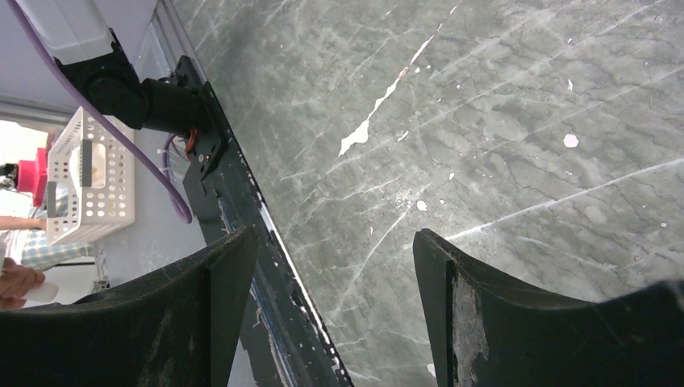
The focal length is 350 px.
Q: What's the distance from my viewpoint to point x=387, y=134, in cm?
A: 26.1
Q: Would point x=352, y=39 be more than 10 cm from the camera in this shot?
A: Yes.
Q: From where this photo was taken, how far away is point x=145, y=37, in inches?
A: 25.3
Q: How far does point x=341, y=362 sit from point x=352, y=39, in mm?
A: 264
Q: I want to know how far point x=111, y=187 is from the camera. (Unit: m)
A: 0.592
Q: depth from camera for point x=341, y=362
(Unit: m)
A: 0.277
